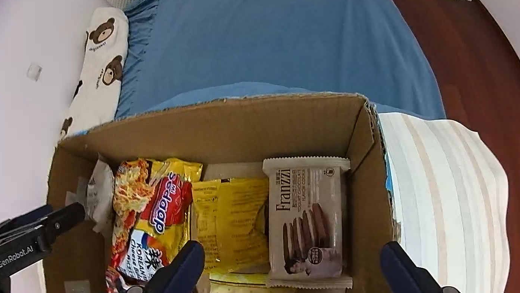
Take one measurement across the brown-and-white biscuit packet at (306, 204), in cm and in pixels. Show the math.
Actual size ≈ 11.3 cm
Endpoints: (306, 157), (308, 287)
Size in the image = √((308 − 306)² + (287 − 157)²) = 130 px
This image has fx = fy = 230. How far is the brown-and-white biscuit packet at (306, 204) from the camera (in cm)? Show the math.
Depth = focal length × actual size ÷ size in the image = 230 × 11.3 ÷ 130 = 20.0 cm
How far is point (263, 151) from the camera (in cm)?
20.9
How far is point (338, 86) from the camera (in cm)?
57.4
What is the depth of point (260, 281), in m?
0.20
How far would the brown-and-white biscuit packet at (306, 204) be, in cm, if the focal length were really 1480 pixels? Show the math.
Depth = focal length × actual size ÷ size in the image = 1480 × 11.3 ÷ 130 = 128.6 cm
